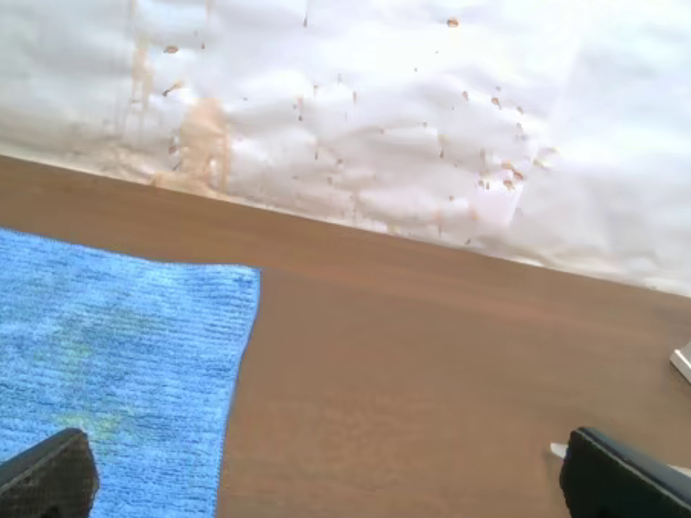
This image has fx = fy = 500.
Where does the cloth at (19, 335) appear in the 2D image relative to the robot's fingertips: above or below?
above
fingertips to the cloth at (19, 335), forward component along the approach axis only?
approximately 199 mm
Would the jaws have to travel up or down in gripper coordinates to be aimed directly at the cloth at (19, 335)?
down
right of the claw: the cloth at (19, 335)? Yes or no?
no
